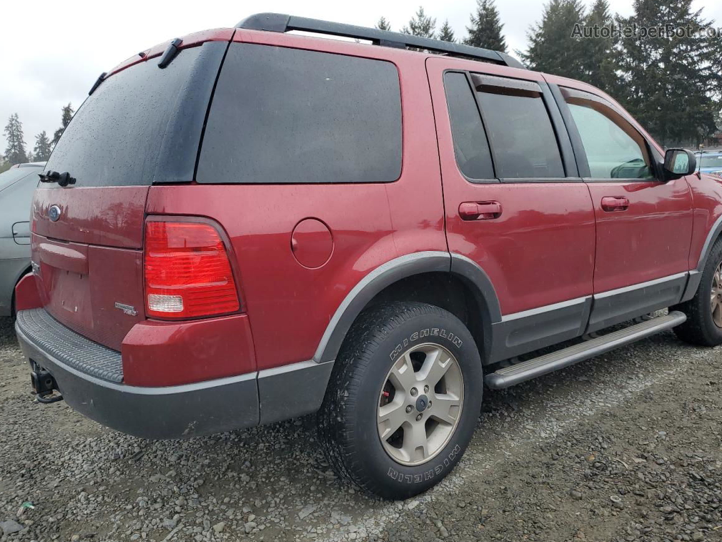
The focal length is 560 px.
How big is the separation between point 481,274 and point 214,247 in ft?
4.11

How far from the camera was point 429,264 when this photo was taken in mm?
2342

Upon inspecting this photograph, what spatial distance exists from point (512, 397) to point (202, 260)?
2321mm

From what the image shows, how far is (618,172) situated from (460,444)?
2.01m

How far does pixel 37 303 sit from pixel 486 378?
2.31 m

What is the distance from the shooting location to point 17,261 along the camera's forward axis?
456 cm

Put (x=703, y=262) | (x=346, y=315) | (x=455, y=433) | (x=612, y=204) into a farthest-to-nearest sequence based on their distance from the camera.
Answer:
(x=703, y=262), (x=612, y=204), (x=455, y=433), (x=346, y=315)

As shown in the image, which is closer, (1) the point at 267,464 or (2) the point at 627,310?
(1) the point at 267,464

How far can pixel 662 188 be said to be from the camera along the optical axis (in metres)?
3.54

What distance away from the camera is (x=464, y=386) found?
2.52m

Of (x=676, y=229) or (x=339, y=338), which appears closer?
(x=339, y=338)

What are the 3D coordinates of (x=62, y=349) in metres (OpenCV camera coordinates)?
(-1.22, 0.32, 2.29)

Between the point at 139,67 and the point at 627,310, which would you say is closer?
the point at 139,67

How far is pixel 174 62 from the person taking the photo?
2.14m

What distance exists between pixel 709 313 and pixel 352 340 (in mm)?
3169

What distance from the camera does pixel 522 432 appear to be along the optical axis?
2.98 meters

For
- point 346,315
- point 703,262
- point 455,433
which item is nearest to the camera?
point 346,315

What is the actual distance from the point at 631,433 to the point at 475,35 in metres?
46.0

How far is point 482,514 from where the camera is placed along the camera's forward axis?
2291 mm

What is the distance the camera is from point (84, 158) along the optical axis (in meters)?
2.45

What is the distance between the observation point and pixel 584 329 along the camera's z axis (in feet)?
10.4

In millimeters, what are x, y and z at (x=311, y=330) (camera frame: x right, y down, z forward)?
(-183, 220, 2066)

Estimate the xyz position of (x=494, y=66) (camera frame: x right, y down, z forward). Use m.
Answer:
(0.70, -1.08, 2.94)
